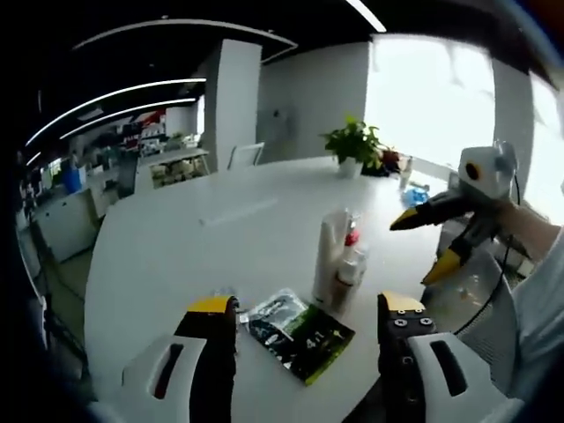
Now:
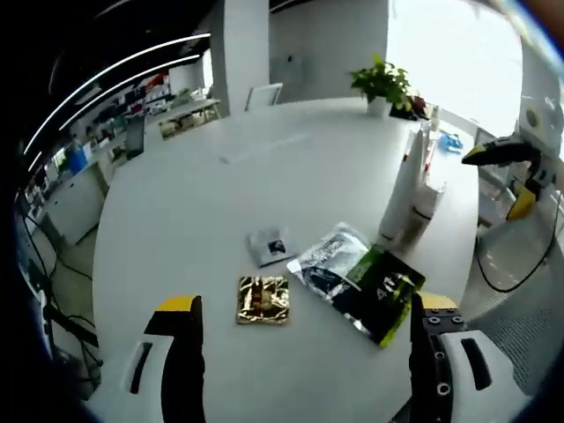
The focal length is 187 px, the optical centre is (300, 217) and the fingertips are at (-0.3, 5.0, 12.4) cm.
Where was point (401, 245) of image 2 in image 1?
[333, 305]
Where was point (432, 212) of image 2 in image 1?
[353, 280]
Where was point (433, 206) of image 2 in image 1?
[352, 275]
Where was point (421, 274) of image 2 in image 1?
[351, 329]
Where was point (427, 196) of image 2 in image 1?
[345, 267]
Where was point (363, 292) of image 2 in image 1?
[295, 341]
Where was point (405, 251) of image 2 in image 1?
[338, 310]
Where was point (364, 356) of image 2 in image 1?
[292, 392]
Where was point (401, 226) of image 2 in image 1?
[328, 291]
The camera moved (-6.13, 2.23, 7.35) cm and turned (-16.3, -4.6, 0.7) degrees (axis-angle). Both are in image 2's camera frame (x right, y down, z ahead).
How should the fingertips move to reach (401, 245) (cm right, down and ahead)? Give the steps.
Match in image 1: (333, 305)
Lens distortion: too large to triangulate
Depth by eye ≈ 23.5 cm
Right of the camera ≈ 14.2 cm
Down from the camera ≈ 4.0 cm
Offset = (right, down, depth) − fingertips = (14.2, 4.0, 23.5) − (-0.3, 5.0, 12.4) = (14.5, -1.0, 11.1) cm
Would the fingertips close on that exact spot? no
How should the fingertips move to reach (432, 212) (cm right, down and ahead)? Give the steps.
Match in image 1: (353, 280)
Lens distortion: too large to triangulate
Depth by eye ≈ 18.0 cm
Right of the camera ≈ 15.4 cm
Down from the camera ≈ -0.5 cm
Offset = (right, down, depth) − fingertips = (15.4, -0.5, 18.0) − (-0.3, 5.0, 12.4) = (15.7, -5.5, 5.6) cm
Would the fingertips close on that exact spot? no
